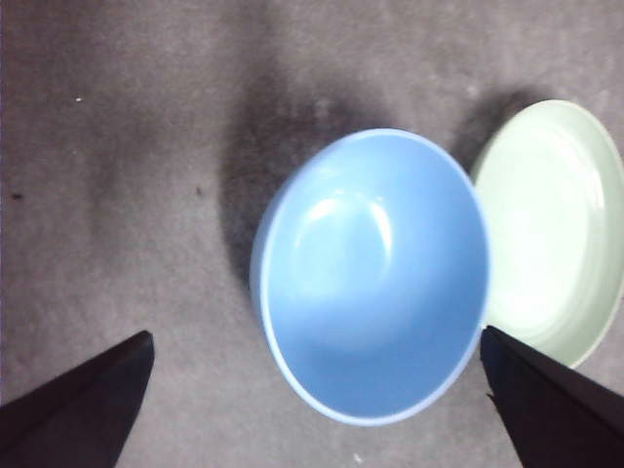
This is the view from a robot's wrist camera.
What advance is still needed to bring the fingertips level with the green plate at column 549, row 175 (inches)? Still 9.4 inches.
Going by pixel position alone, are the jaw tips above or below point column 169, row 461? In the picture, the jaw tips are above point column 169, row 461.
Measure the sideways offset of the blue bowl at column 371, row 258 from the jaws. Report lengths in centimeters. Approximately 3.0 centimeters right.
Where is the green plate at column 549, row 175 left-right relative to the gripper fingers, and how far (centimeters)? Estimate: 18.0 centimeters right.
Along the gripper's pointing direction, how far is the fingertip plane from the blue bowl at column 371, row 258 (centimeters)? Something like 13.7 centimeters.
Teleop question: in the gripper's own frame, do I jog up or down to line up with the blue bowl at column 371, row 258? The gripper should go down.
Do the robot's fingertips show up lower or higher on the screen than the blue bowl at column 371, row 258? The robot's fingertips are lower in the image.
